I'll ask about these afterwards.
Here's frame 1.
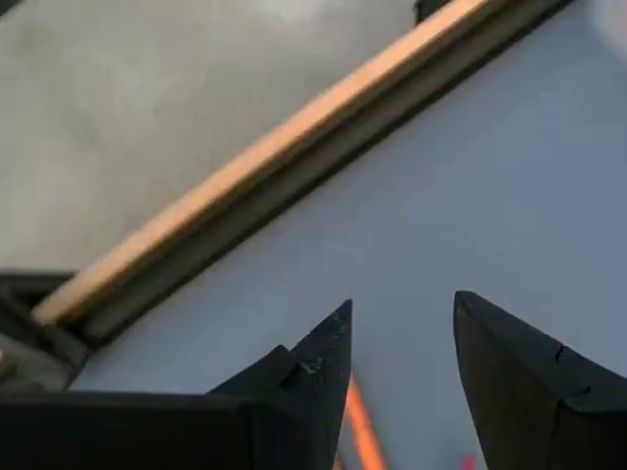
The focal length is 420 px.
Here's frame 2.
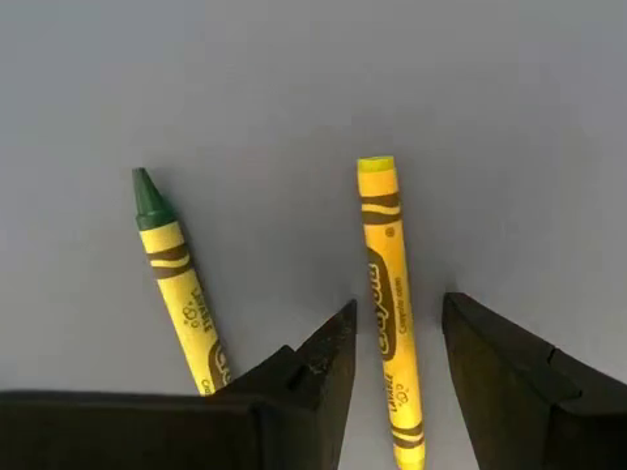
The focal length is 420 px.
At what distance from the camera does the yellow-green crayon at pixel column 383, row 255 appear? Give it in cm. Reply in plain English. It's 9.6 cm away.
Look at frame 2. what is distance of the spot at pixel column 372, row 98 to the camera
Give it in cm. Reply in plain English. Maybe 9.4 cm.
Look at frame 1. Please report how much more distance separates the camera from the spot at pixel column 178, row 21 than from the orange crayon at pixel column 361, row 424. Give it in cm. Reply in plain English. Around 100.3 cm, I think.
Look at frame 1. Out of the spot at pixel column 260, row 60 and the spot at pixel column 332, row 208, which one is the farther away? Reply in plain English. The spot at pixel column 260, row 60.
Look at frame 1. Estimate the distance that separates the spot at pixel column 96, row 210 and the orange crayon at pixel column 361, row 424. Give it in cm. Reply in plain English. About 115.1 cm, straight-line.
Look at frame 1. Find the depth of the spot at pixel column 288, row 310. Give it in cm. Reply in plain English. It's roughly 20.7 cm from the lens.
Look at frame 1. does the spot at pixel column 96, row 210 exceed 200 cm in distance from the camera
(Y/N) N.
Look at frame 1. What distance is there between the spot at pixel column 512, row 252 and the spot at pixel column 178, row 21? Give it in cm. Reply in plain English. approx 124.8 cm
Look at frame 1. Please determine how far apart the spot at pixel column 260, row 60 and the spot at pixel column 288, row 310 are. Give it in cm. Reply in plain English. Roughly 106.1 cm.
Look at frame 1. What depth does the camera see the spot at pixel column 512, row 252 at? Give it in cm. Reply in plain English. Roughly 19.2 cm from the viewpoint.
